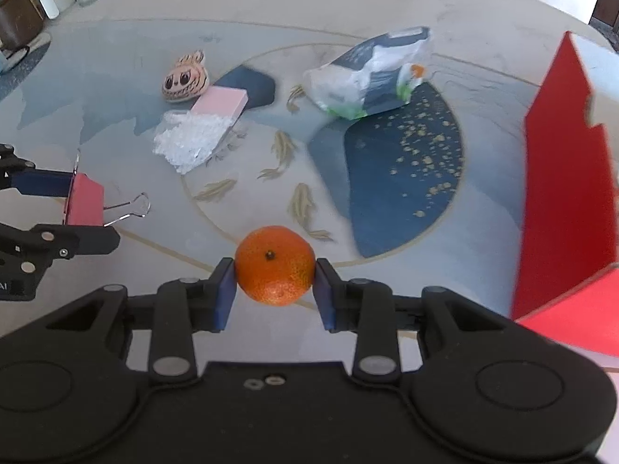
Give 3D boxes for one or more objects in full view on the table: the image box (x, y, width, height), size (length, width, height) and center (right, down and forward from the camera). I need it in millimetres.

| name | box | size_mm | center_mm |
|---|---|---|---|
| clear crumpled plastic | [153, 111, 82, 64] | [58, 46, 30] | [-97, -76, 267] |

